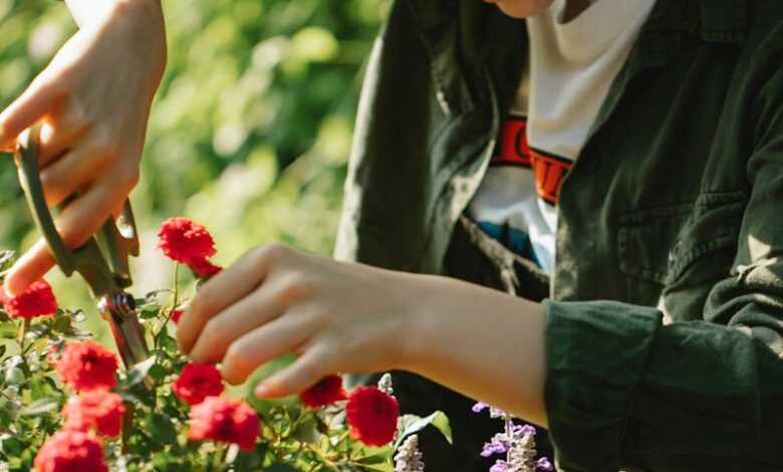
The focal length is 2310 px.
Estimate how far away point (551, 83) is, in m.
1.85
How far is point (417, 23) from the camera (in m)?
1.99
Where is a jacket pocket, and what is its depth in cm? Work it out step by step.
Location: (678, 235)
Endpoints: (618, 259), (745, 206)
Size in pixels = sqrt((745 - 618)^2 + (259 - 206)^2) = 138 px
Real size: about 10.3 cm
Distance from the camera = focal length * real size / size in pixels = 2310 * 10.3 / 138 = 172.4 cm
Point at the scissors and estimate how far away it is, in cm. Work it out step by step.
Location: (90, 255)
Endpoints: (20, 137), (149, 356)
Size in pixels = sqrt((149 - 20)^2 + (356 - 137)^2) = 254 px
Real size: about 14.6 cm
Distance from the camera = focal length * real size / size in pixels = 2310 * 14.6 / 254 = 132.8 cm
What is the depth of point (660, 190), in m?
1.75
